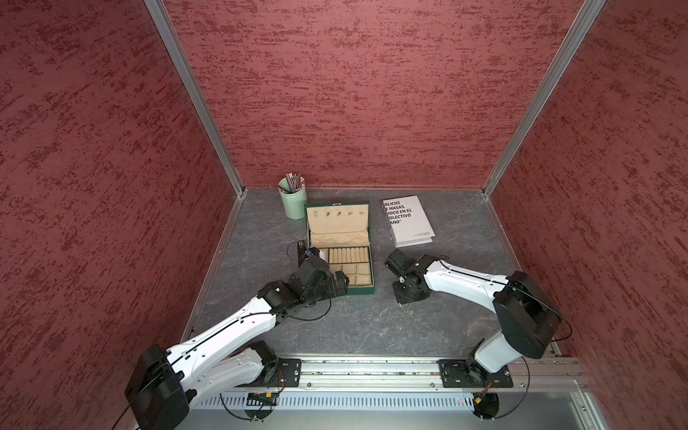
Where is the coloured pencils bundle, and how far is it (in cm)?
(295, 182), 106.1 cm
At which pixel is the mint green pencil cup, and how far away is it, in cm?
(295, 203), 103.2 cm
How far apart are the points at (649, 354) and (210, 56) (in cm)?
141.3
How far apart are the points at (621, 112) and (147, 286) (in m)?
1.32
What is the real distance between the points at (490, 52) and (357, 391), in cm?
109.4
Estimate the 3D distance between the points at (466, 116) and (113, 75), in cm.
106.2
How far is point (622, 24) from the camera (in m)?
0.65
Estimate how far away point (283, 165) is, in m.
1.17
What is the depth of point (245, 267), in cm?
97.4
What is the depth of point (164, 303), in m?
0.79
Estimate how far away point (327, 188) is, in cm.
126.2
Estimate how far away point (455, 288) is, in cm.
56.6
